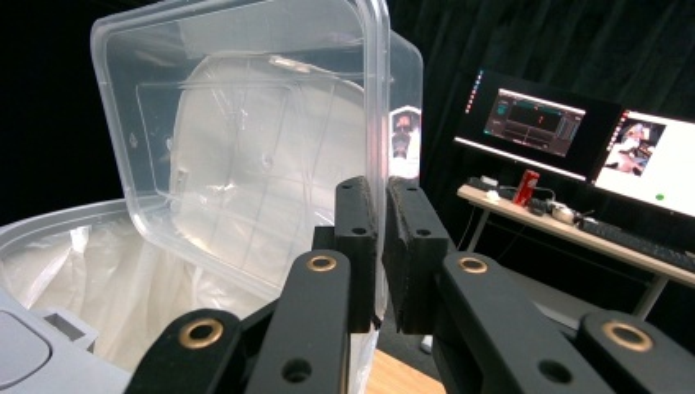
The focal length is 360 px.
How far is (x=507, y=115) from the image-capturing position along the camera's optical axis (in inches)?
64.14

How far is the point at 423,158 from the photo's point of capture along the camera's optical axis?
205.3 centimetres

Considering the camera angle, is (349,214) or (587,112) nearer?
(349,214)

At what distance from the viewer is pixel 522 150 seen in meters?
1.627

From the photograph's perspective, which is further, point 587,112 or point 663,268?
point 587,112

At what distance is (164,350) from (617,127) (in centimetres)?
185.9

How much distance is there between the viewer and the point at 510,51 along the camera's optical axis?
5.908 feet

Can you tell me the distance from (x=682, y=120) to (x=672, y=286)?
2.460 feet

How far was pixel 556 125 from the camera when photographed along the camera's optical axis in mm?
1561

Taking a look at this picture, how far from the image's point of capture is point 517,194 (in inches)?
56.04

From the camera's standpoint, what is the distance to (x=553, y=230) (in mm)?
1280

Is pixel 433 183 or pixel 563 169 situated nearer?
pixel 563 169

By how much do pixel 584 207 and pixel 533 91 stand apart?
605 millimetres

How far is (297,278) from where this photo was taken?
6.6 cm

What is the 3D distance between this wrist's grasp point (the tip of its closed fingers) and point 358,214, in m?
0.025

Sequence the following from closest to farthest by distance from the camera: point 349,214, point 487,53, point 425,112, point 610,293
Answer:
1. point 349,214
2. point 610,293
3. point 487,53
4. point 425,112

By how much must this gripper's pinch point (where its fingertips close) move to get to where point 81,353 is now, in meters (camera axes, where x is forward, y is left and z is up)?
(0.016, 0.106, -0.051)

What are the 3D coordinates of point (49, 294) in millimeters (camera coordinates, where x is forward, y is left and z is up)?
(223, 187, -62)

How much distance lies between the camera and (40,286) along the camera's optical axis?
0.709ft

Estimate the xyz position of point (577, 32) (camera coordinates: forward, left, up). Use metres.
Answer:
(1.677, -1.096, 0.781)

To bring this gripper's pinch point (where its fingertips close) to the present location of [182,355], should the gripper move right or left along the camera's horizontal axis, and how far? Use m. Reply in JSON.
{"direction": "left", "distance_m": 0.033}

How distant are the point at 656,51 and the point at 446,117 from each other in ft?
3.058

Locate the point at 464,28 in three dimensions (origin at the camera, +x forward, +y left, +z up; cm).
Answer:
(189.2, -62.9, 89.6)

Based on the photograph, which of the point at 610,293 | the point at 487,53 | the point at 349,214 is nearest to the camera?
the point at 349,214

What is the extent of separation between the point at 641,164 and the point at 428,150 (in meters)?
0.955

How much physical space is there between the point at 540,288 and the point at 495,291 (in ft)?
6.234

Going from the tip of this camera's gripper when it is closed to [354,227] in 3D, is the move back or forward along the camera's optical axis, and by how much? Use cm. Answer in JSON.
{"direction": "back", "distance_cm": 3.0}
